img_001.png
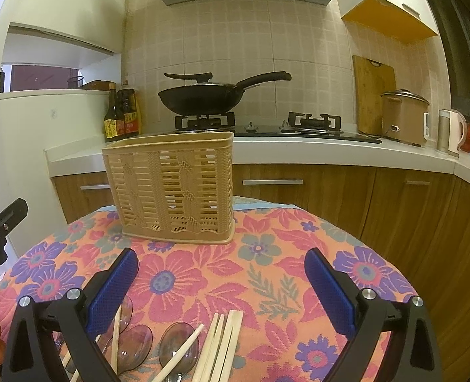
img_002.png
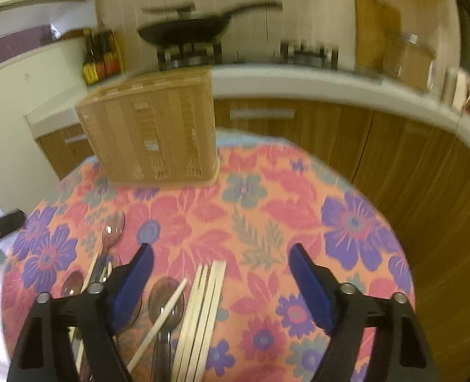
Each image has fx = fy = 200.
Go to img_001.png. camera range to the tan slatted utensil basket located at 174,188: 25.5 cm
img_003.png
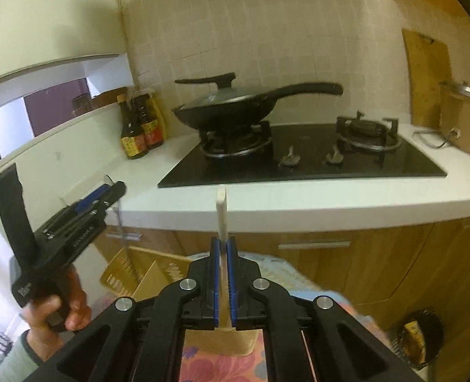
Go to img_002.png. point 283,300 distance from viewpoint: 16.9 cm
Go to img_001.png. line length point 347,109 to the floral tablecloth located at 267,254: 103.7 cm
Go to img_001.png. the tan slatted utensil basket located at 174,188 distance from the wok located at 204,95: 44.5 cm
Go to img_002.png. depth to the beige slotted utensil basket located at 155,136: 22.7 cm
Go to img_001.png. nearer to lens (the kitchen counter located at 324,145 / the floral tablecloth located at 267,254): the floral tablecloth
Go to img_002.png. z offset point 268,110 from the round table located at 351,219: 19.2 cm
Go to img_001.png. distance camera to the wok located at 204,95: 58.8 cm
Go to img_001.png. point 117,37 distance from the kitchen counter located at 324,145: 115.9 cm
